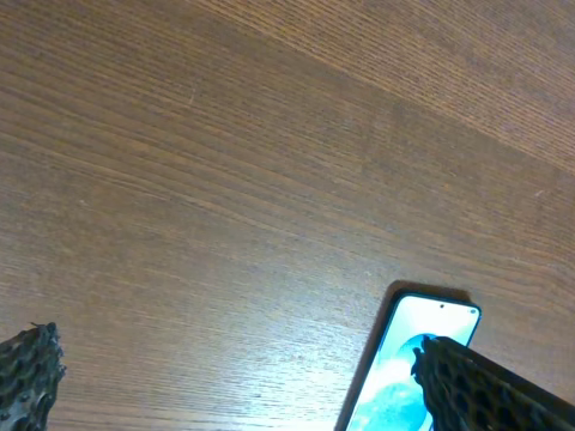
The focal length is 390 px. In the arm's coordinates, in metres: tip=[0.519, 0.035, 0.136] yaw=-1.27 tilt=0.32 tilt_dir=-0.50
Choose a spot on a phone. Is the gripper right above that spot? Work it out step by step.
Phone: pixel (427, 316)
Going straight down, the gripper lands at: (190, 216)
Offset right in the image ≈ 0.171 m
Offset up in the image ≈ -0.081 m
Image right, in the arm's axes = (cos(yaw), sin(yaw)) = (cos(-1.27), sin(-1.27)) = (0.296, -0.955)
Image up, in the arm's axes = (-sin(yaw), cos(yaw)) = (0.955, 0.296)
Move = offset right × image right + offset up × image up = 0.171 × (0.296, -0.955) + (-0.081) × (0.955, 0.296) = (-0.027, -0.187) m
Target = tip + move = (0.519, 0.035) + (-0.027, -0.187) = (0.492, -0.152) m
Length of the move = √((-0.027)² + (-0.187)²) = 0.189 m
Lined up (within 0.02 m)? 0.189 ≥ 0.02, so no
